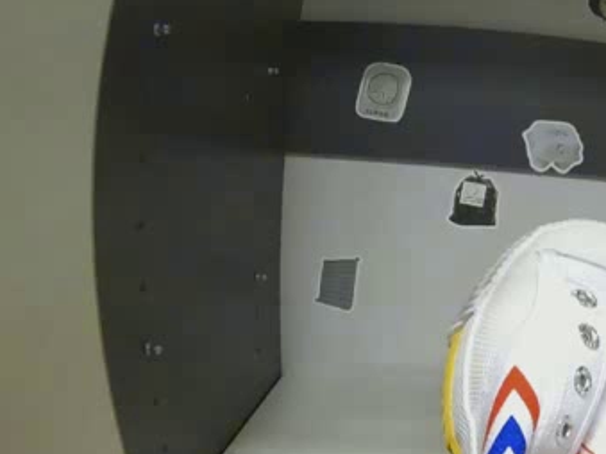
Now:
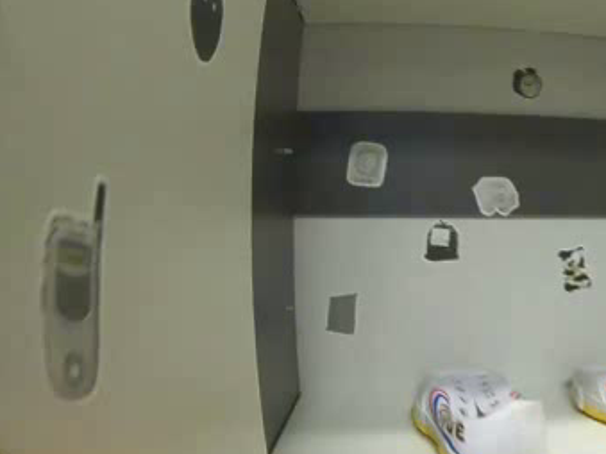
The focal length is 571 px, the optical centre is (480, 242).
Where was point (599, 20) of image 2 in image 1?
out of view
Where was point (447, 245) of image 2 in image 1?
[482, 206]
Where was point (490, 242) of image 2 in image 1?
[539, 206]
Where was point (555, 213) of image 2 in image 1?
out of view
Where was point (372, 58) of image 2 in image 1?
out of view
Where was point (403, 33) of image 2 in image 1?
out of view
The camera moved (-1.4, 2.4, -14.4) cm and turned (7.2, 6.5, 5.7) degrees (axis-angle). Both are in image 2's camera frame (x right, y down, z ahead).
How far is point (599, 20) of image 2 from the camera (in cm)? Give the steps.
In image 1: out of view, so can't triangulate
Depth ≈ 51.8 cm
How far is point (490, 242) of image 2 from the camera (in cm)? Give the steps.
In image 1: (539, 206)
Lens distortion: small
Without the rotation = (539, 206) rotated by (-7.2, -6.5, -5.7) degrees = (474, 275)
Disparity in y = 275 - 242 = 33 px
Pixels from centre = 275 - 242 = 33 px
Depth = (focal length * move down - pixels from centre * move ahead) / disparity = (571 * 2.4 - 33 * (-14.4)) / 33 = (1370.4 - (-475.2)) / 33 = 1845.6 / 33 = 55.9 cm
